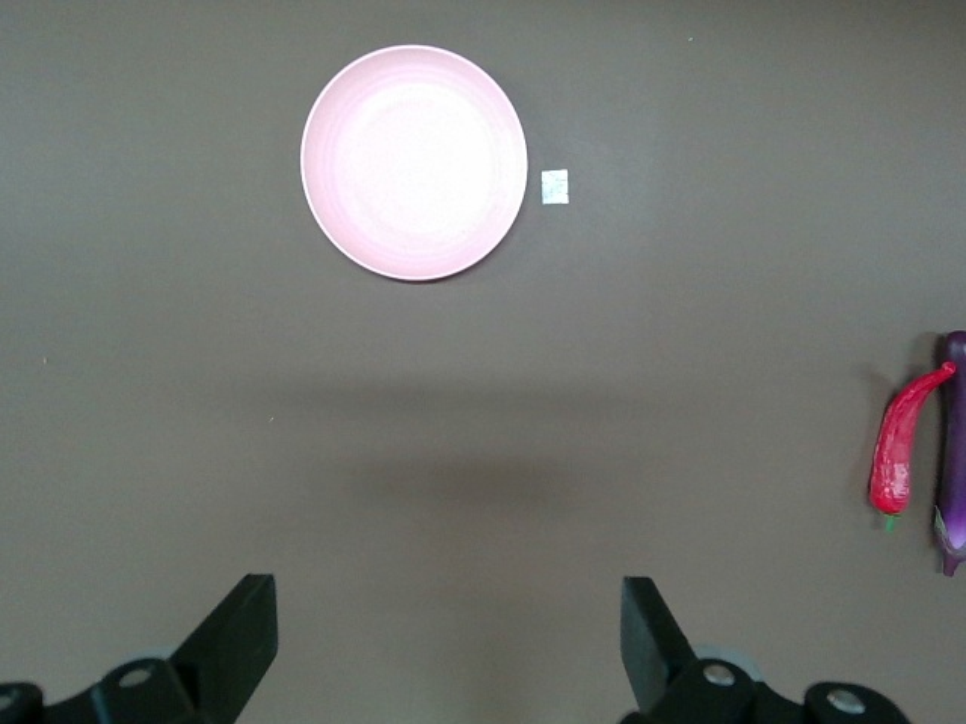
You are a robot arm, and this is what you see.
Operator: gripper to the pink plate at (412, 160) move?? left right up down fwd back
In centimeters, please. Answer in a sentence.
Robot: In the end effector's own frame, reaching the pink plate takes a move of 5.8 centimeters to the left, 21.7 centimeters up and 38.2 centimeters forward.
Operator: gripper to the small white tag move?? left right up down fwd back
In centimeters, please. Answer in a sentence.
Robot: In the end effector's own frame, reaching the small white tag takes a move of 7.2 centimeters to the right, 19.6 centimeters up and 39.1 centimeters forward.
